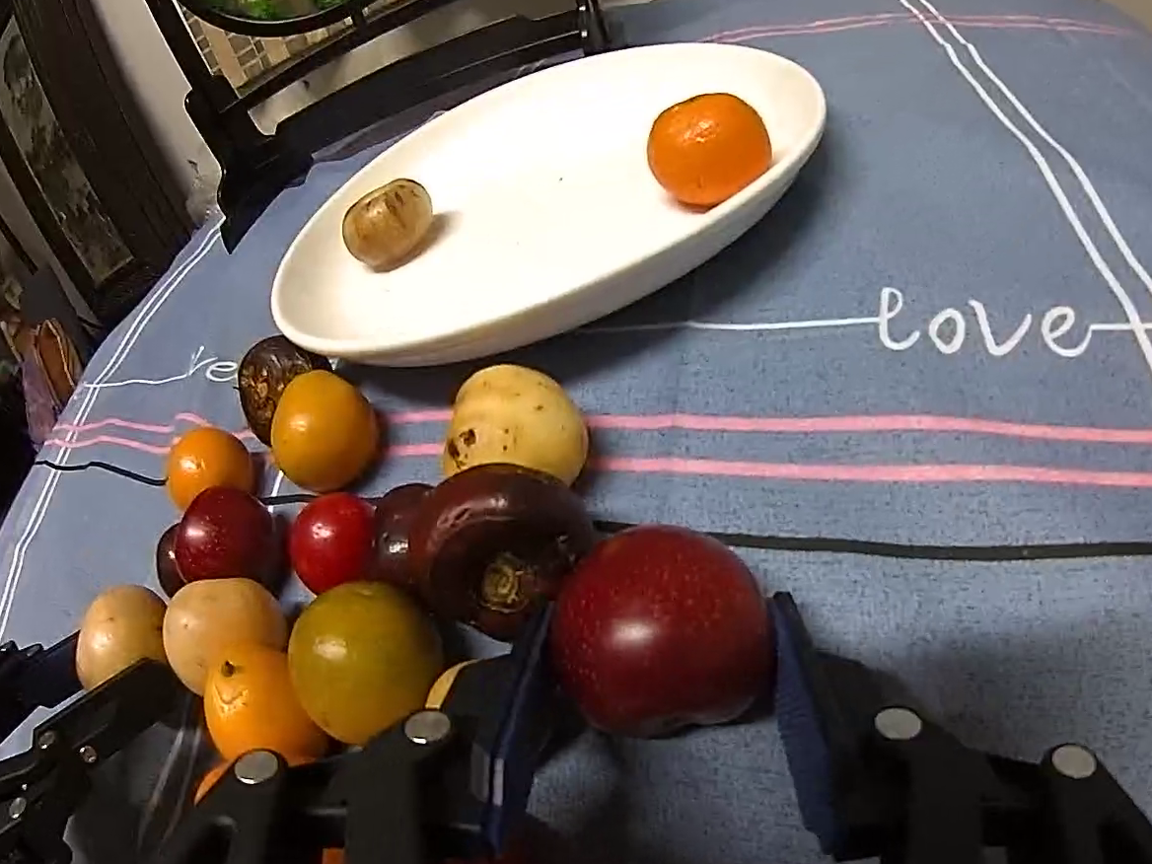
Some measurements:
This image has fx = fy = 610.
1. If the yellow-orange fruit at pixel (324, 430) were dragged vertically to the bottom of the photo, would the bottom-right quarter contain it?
no
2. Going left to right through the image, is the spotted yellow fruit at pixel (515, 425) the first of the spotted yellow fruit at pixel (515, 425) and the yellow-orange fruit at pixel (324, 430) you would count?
no
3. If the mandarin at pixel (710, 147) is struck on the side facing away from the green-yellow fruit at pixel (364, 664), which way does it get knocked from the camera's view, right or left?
left
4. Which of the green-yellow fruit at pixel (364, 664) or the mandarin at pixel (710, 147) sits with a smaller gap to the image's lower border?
the green-yellow fruit
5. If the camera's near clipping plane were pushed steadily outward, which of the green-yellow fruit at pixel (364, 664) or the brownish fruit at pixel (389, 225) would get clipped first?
the green-yellow fruit
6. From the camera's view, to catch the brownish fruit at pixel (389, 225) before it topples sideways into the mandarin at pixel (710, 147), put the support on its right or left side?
right
